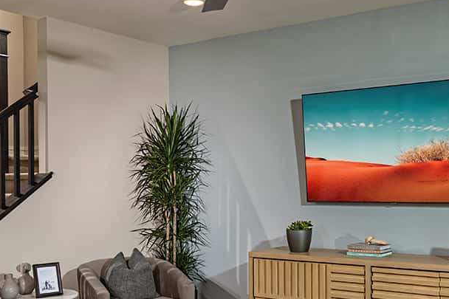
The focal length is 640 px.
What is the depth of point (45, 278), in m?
4.369
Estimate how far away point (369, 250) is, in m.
4.566
